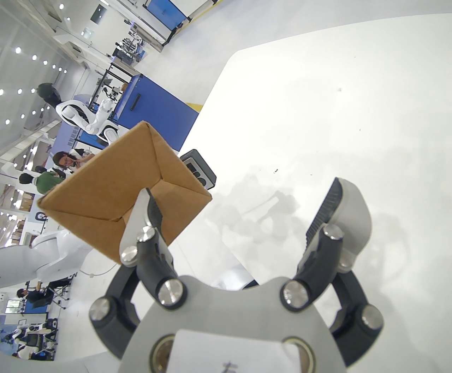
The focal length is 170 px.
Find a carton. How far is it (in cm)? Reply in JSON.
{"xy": [117, 184], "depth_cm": 11.6}
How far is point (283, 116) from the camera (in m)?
0.41
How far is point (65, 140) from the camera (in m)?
4.06
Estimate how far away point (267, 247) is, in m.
0.33
